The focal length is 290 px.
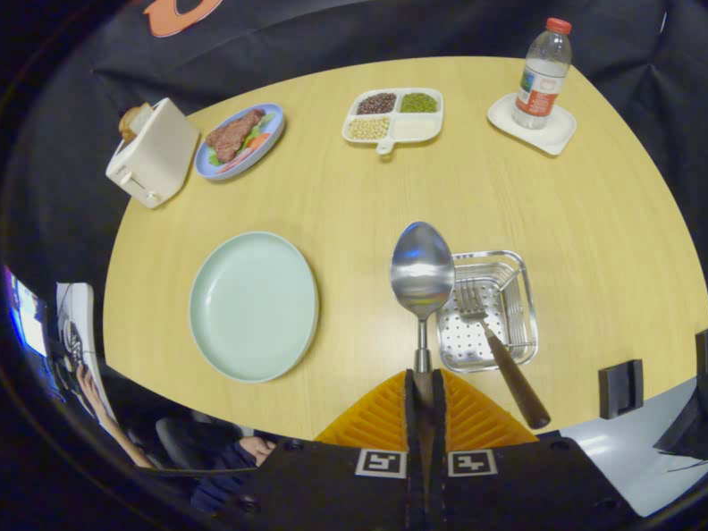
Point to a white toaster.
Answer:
[153, 152]

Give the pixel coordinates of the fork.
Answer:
[493, 337]

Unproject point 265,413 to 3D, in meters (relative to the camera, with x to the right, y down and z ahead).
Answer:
(-0.129, 0.212, 0.308)

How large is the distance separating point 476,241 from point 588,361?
0.21 meters

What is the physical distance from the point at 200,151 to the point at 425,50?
63.0 cm

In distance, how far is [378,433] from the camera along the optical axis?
86 millimetres

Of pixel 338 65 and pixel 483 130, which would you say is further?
pixel 338 65

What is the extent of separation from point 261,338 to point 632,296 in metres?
0.47

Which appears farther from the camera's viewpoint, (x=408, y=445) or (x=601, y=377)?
(x=601, y=377)

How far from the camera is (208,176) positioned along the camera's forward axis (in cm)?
45.7

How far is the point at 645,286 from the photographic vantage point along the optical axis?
0.22 metres

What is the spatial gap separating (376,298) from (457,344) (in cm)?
10.5

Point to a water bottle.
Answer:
(543, 75)

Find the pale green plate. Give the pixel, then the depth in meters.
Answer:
(253,306), 0.359 meters

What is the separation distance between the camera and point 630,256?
0.24 m

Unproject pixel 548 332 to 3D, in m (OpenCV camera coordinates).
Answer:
(0.201, 0.088, 0.249)

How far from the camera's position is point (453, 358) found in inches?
10.56

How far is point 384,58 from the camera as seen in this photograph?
0.59 metres

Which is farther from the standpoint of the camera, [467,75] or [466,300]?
[467,75]

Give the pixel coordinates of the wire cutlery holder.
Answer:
(522, 279)

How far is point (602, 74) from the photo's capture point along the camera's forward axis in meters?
0.40

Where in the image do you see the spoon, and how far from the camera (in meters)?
[421, 274], 0.155 meters

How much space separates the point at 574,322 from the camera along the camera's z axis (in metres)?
0.24
